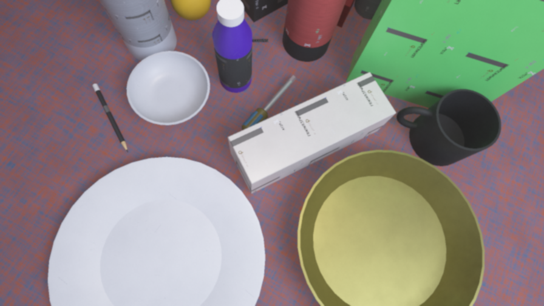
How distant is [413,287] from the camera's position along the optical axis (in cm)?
45.9

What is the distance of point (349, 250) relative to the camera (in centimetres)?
46.7

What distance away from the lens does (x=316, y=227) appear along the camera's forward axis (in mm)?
473

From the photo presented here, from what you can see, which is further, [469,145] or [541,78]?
[541,78]

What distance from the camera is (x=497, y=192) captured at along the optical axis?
50.8 centimetres

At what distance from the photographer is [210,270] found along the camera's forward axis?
0.45m

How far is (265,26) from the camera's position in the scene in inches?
22.18

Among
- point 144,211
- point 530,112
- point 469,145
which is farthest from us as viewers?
point 530,112

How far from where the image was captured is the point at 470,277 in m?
0.44

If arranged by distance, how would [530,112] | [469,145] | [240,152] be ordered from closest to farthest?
[240,152] → [469,145] → [530,112]

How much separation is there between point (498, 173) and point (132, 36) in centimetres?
56.6

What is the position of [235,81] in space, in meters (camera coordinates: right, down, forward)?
(-0.053, -0.102, 0.492)

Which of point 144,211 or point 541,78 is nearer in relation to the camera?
point 144,211

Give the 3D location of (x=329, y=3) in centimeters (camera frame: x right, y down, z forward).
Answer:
(7.1, -18.4, 42.3)

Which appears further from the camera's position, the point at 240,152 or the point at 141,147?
the point at 141,147

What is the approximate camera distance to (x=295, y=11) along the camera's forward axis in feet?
1.49

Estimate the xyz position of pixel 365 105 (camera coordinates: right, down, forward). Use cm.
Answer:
(12.4, -6.2, 45.4)

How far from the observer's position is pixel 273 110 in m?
0.52

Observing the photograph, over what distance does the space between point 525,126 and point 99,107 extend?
2.149 feet

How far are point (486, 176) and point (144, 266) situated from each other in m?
0.50

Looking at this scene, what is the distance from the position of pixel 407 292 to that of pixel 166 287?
315 millimetres

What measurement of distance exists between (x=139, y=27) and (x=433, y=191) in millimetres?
457

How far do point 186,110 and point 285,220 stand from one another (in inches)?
8.50
